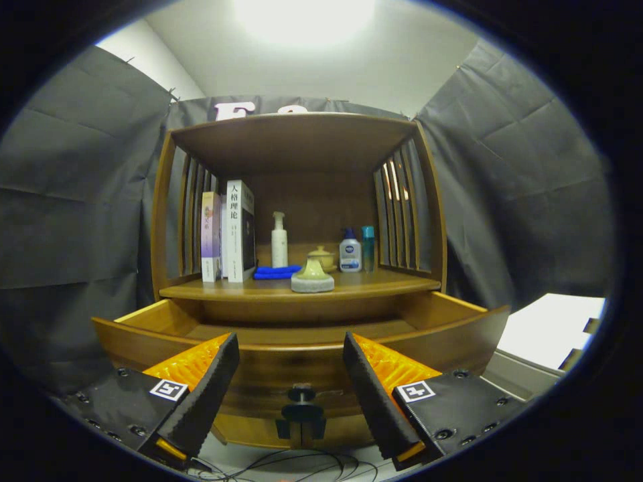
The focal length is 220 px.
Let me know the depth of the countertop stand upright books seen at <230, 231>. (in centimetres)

Close to 46.3 cm.

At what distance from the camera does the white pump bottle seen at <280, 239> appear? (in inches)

Depth: 22.9 in.

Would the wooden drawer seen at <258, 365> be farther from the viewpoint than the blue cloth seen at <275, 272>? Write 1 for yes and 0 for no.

0

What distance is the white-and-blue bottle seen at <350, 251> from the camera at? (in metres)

The white-and-blue bottle seen at <350, 251> sits about 0.603 m away.

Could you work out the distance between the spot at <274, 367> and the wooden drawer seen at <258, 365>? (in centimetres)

approx 1.2 cm

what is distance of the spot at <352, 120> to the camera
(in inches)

I'd estimate 15.0 in.

